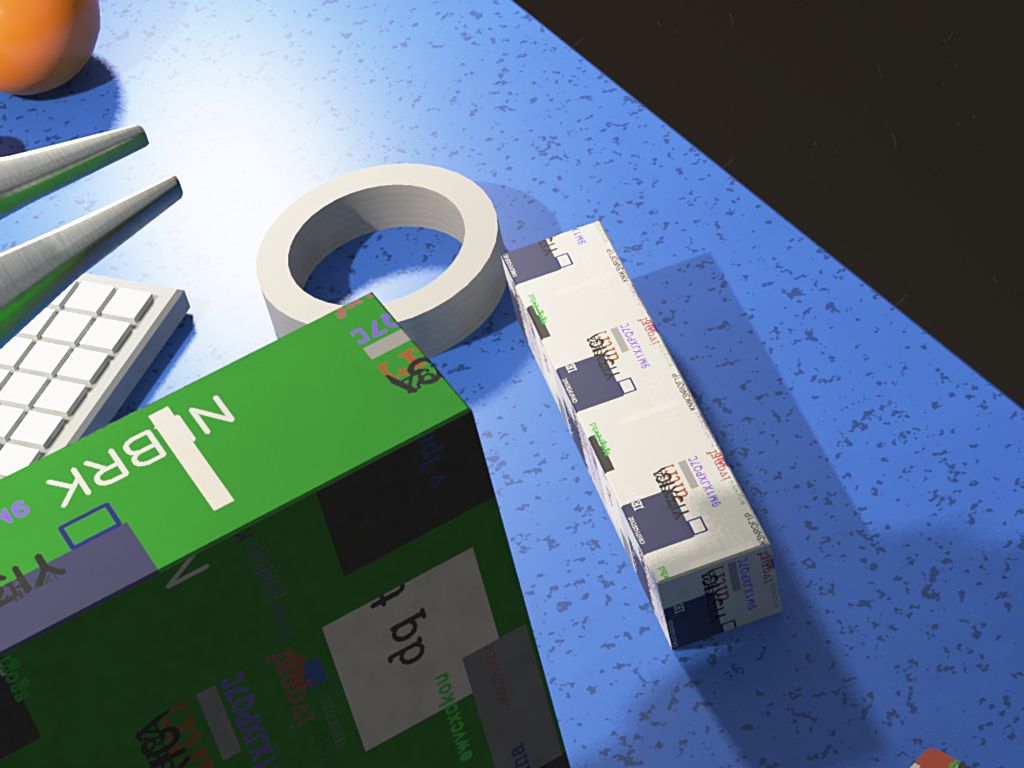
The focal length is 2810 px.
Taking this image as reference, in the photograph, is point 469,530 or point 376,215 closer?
point 469,530

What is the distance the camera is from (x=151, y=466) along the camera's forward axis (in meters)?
0.750

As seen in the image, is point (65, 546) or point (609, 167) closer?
point (65, 546)

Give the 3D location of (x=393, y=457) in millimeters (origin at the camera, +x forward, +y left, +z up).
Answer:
(740, 31, -19)

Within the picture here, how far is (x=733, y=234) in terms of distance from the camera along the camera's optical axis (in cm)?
117.4

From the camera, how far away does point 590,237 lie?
1132 mm

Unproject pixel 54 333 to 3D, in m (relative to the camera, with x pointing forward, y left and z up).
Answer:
(1.183, 0.193, 0.021)

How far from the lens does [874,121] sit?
91.47 inches

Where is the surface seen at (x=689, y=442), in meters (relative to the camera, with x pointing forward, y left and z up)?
(1.038, -0.066, -0.022)

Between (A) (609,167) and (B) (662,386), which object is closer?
(B) (662,386)

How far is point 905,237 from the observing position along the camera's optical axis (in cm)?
221.4

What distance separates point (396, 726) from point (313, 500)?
95 millimetres

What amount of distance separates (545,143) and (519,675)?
18.44 inches

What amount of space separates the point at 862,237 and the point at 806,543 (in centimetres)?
120.6

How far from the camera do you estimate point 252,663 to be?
757 millimetres

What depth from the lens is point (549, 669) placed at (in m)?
1.021

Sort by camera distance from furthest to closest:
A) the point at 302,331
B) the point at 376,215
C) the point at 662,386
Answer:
the point at 376,215 → the point at 662,386 → the point at 302,331

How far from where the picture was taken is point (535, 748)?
83.5cm

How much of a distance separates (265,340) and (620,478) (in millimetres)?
214

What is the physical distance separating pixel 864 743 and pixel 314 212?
36.4 centimetres

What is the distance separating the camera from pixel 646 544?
1.005 meters

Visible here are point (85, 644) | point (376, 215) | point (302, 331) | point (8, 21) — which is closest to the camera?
point (85, 644)

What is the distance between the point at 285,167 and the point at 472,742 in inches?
19.51
